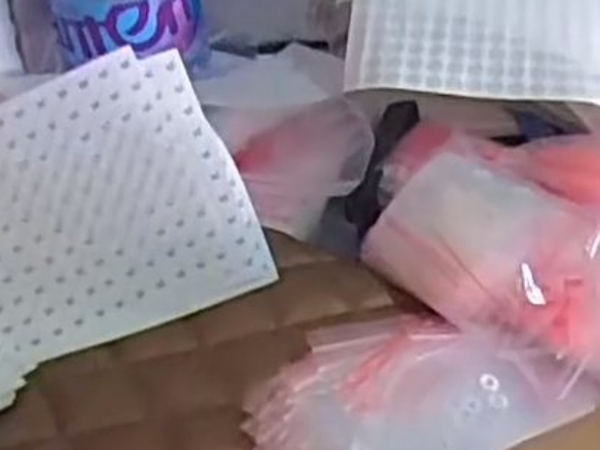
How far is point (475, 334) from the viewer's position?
509 millimetres

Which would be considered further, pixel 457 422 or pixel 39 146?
pixel 39 146

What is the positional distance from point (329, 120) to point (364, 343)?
171 mm

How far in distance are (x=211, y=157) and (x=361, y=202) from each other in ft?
0.356

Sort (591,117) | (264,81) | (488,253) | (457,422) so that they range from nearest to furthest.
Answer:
(457,422), (488,253), (591,117), (264,81)

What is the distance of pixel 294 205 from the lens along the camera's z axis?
0.601 meters

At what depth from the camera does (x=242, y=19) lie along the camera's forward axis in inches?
29.35

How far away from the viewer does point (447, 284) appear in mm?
508

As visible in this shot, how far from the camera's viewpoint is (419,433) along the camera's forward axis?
456 mm

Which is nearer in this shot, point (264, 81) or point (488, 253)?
point (488, 253)

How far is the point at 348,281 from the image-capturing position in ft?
1.802

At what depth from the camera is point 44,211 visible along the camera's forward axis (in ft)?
1.770

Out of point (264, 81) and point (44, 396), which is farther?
point (264, 81)

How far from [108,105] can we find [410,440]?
0.231 metres

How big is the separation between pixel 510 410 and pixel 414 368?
0.166 ft

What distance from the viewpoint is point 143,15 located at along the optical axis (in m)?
0.644

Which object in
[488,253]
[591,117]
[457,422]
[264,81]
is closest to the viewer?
[457,422]

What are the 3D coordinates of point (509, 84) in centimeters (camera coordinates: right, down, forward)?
(11.9, -8.0, 56.9)

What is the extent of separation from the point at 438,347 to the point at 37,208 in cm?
22.0

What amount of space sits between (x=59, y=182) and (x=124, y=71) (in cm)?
6.6

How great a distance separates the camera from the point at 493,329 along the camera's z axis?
0.508m

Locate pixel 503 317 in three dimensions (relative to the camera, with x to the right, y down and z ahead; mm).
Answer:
(104, 47, 505)

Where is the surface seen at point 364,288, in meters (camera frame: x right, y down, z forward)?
(0.036, 0.035, 0.546)
